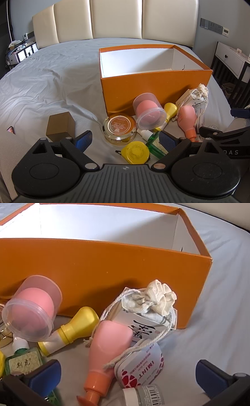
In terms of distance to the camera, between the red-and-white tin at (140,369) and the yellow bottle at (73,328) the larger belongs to the yellow bottle.
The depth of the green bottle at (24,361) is 206 mm.
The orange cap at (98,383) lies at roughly 203 mm from the camera.
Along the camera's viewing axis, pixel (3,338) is 238 mm out.
